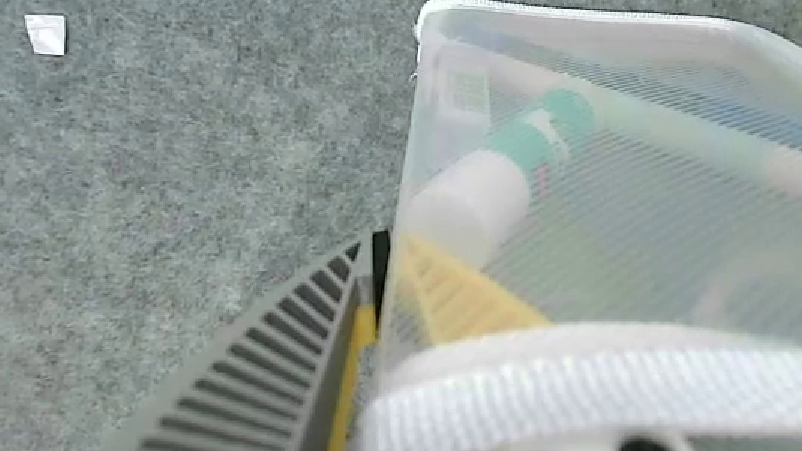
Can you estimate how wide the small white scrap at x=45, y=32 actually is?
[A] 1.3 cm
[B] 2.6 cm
A

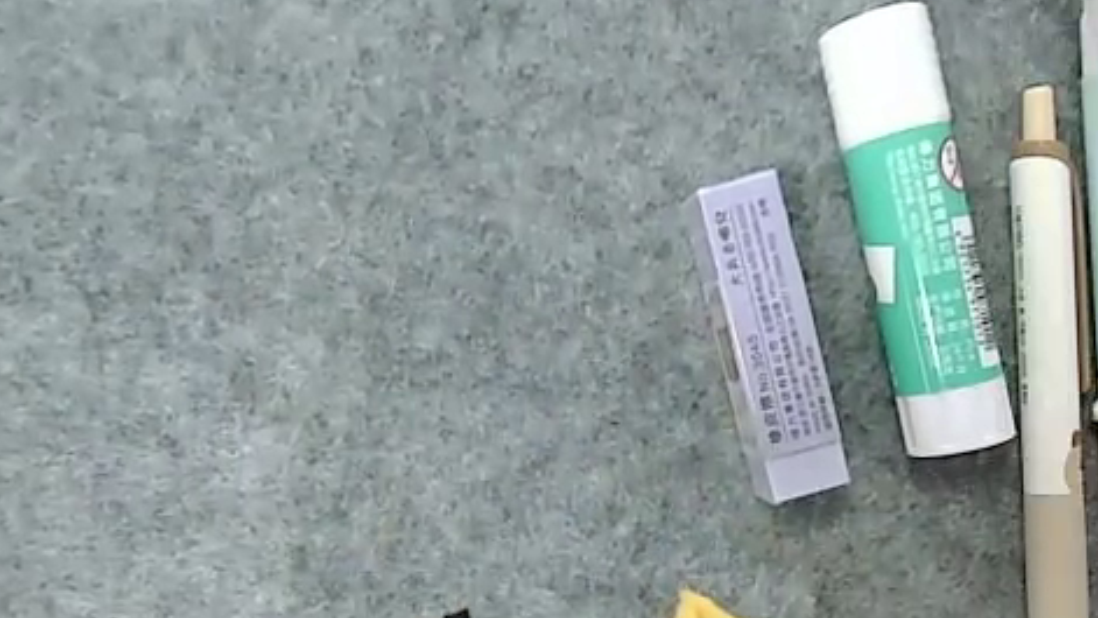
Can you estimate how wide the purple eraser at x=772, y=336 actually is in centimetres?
1.7 cm

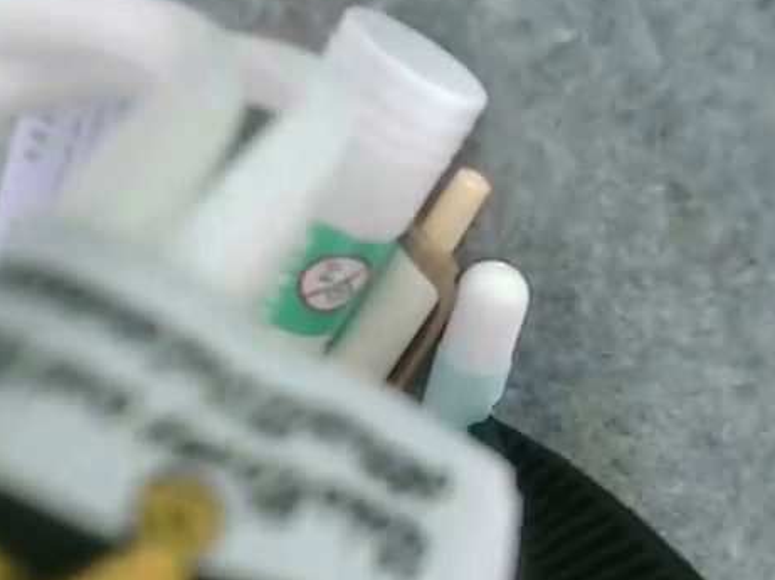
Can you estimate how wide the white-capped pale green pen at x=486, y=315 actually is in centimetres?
1.0 cm

